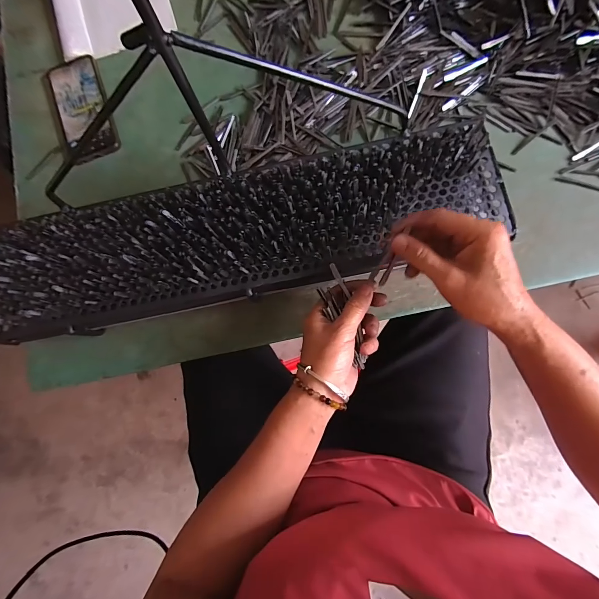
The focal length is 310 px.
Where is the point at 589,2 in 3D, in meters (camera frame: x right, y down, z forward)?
(0.352, -0.360, 0.381)

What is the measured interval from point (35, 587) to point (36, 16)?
1.561m

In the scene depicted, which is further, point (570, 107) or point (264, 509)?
point (570, 107)

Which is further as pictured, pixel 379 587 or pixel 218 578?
pixel 218 578

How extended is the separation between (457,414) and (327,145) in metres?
0.399

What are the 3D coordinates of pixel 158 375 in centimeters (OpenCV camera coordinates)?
(-47.2, 25.2, 104.9)

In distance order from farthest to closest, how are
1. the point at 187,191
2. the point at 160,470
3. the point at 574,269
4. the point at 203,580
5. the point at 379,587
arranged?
the point at 160,470
the point at 574,269
the point at 187,191
the point at 203,580
the point at 379,587

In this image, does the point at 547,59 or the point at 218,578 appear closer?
the point at 218,578

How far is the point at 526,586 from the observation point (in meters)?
0.193

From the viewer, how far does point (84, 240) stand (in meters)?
0.351

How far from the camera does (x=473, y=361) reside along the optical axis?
0.445 metres

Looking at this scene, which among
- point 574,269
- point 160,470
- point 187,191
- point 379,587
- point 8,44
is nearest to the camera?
point 379,587

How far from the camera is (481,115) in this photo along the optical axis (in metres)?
0.423

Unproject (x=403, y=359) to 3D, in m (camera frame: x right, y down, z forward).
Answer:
(0.147, 0.085, 0.445)

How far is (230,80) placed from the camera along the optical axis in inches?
17.93

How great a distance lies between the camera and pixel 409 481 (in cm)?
33.1

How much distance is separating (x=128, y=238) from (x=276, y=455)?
0.274 metres

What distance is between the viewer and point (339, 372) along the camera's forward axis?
0.286 meters

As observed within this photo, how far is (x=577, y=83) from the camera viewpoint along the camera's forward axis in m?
0.406

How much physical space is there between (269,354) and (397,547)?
12.74 inches

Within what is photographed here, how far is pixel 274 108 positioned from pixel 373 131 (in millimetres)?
142

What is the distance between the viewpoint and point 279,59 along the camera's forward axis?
0.453 metres

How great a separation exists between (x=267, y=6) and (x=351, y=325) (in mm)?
503
